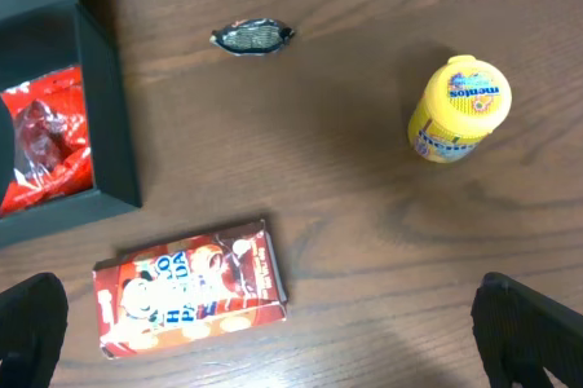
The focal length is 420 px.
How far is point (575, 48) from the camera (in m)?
0.386
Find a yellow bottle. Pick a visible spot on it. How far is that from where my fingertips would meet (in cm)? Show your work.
Where the fingertips would meet: pixel (266, 307), depth ~ 9.5 cm
Yellow bottle: pixel (462, 110), depth ~ 28.7 cm
Forward = object depth - fingertip depth = 28.7 - 9.5 = 19.2 cm
Right of the fingertips ~ 13.4 cm
Down from the fingertips ~ -6.4 cm
Straight-line distance = sqrt(forward**2 + right**2 + down**2) = sqrt(19.2**2 + 13.4**2 + (-6.4)**2) = 24.3 cm
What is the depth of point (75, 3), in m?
0.370
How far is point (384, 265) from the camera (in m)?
0.347
